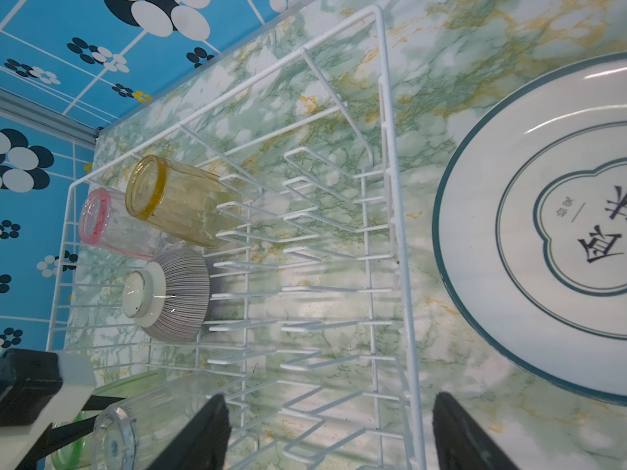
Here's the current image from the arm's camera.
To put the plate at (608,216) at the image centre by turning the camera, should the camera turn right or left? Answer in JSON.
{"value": "right"}

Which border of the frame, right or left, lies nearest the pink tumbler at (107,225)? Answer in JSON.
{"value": "left"}

